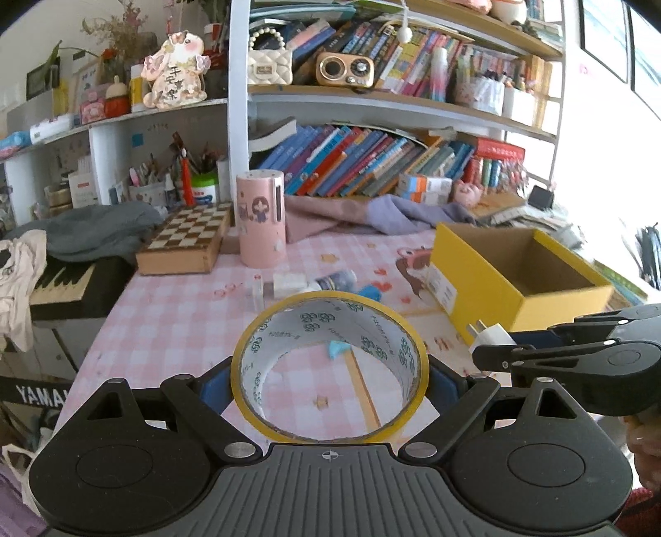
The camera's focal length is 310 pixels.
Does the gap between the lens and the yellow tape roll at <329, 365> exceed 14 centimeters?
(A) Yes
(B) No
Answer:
A
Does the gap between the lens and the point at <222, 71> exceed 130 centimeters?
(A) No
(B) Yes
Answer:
A
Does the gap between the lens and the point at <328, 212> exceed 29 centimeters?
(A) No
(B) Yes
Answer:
B
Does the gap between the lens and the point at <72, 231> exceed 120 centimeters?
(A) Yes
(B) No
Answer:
B
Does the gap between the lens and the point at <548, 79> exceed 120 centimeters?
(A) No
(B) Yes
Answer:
A
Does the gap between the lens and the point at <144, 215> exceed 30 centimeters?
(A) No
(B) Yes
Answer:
B
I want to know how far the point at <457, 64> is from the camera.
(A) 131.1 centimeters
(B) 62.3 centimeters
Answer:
B
